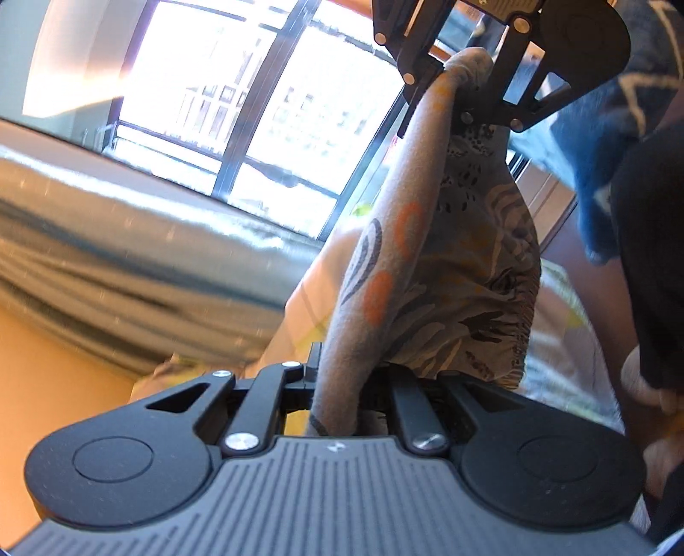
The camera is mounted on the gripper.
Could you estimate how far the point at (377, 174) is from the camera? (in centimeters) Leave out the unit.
226.0
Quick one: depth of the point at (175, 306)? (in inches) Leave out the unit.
26.4
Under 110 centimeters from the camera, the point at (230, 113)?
No
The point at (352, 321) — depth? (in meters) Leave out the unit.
0.083
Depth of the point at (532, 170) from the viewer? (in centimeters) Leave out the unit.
74.1
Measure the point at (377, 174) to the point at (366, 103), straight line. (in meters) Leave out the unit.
0.538
